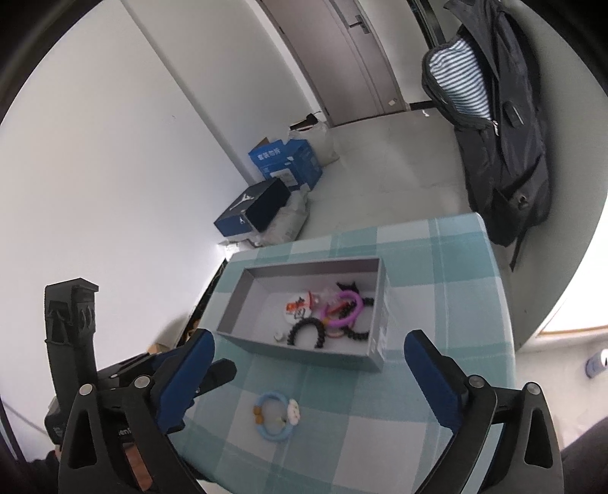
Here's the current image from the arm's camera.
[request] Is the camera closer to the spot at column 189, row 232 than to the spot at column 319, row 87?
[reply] yes
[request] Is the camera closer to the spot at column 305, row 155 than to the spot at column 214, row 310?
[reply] no
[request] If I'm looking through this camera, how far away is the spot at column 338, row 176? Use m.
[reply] 1.40
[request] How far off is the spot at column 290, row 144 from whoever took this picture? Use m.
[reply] 1.31
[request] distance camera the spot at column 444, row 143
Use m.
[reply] 1.16
